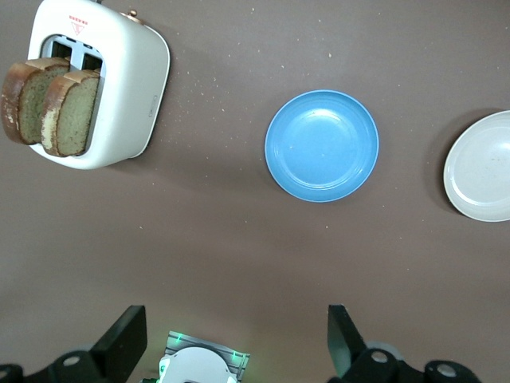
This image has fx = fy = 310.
Prompt: Given the gripper's current pointing direction, how far ahead of the fingertips is the toaster @ (105, 40)? No need to be exact. Reply in plain English.
Response: The axial distance from the jaws to the toaster @ (105, 40) is 24 cm.

Prompt: In the wrist camera image, does the gripper need to move up or down to point straight at the tan bread slice @ (27, 81)? Reply in plain English.
Response: To point straight at the tan bread slice @ (27, 81), the robot's hand shifts in its camera picture up.

Prompt: Say the depth of the tan bread slice @ (27, 81). No need to be exact. Reply in plain English.
Response: The tan bread slice @ (27, 81) appears at a camera distance of 35 cm.

Prompt: What's the along-axis gap between the gripper tips and the blue plate @ (321, 139)? No need to be exact. Reply in plain English.
Response: For the fingertips to be even with the blue plate @ (321, 139), the arm must advance 41 cm.

Prompt: How much should the hand move in the plane at right angles to the fingers to point right at the toaster @ (105, 40)? No need to be exact. Reply in plain English.
Response: To point right at the toaster @ (105, 40), I need to shift 18 cm left and 24 cm up.

Prompt: Which way is the blue plate @ (321, 139) from the gripper, left or right? Reply in plain English.
Response: To line up with the blue plate @ (321, 139), the gripper must shift right.

